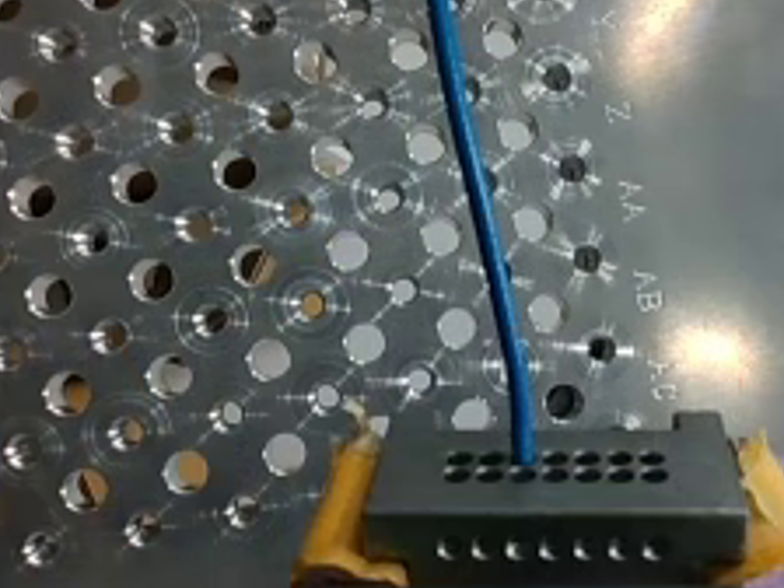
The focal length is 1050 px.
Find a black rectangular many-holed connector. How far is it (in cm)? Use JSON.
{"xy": [624, 512], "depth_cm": 11.1}
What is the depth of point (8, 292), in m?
0.21
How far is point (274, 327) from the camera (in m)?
0.22
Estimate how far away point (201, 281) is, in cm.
21.7
